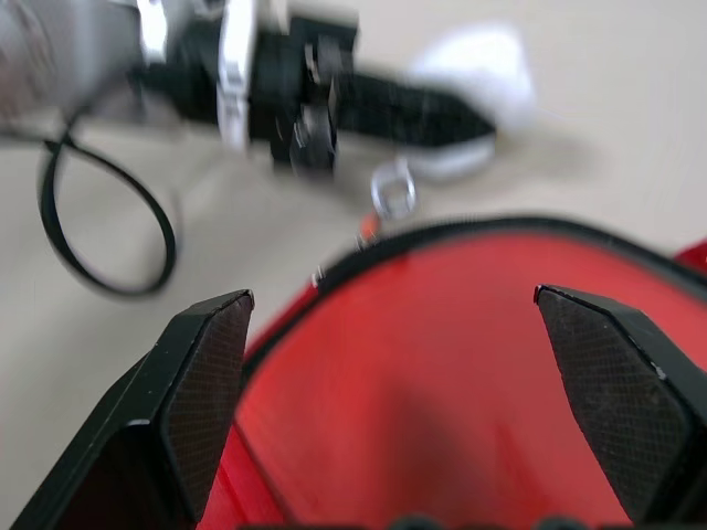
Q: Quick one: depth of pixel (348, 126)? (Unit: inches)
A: 7.4 inches
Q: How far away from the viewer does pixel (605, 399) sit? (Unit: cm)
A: 7.6 centimeters
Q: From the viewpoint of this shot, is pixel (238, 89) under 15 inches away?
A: yes
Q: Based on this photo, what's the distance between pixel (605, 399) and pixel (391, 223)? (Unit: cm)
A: 13.7 centimeters
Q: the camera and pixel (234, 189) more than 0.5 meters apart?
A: no
